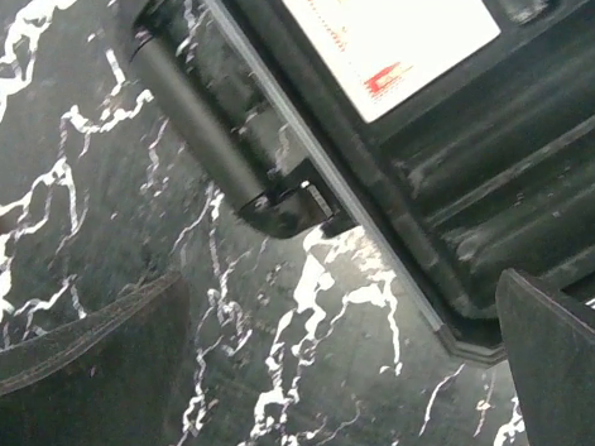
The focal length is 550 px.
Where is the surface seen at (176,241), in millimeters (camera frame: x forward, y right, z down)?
(305, -65, 10)

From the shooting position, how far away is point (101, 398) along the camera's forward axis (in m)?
0.099

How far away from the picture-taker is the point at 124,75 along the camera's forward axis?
287mm

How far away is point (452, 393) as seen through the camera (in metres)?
0.291

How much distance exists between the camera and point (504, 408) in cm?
28.6

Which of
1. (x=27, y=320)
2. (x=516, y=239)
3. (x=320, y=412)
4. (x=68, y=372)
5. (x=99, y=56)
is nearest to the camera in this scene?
(x=68, y=372)

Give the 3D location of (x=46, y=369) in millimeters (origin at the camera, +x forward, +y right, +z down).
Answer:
(86, -37, 22)

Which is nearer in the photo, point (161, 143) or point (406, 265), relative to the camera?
point (406, 265)

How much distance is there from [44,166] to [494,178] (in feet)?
0.777

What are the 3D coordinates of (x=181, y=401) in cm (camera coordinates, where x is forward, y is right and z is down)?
(33.1, -6.7, 10.4)

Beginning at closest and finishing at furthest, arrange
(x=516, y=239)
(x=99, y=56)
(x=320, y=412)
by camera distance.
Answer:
(x=516, y=239) < (x=99, y=56) < (x=320, y=412)

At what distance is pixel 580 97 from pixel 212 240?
0.194m

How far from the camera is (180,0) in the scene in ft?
0.871

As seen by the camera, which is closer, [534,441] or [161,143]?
[534,441]

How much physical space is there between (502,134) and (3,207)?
273mm

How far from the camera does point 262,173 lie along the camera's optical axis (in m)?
0.268

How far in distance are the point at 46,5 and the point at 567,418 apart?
298 mm

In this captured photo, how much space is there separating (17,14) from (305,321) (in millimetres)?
219

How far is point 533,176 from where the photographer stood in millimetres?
232

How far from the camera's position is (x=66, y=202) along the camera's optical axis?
0.314 metres

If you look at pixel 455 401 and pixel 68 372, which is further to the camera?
pixel 455 401

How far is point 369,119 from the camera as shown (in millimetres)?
234

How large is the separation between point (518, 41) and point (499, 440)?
0.209 metres
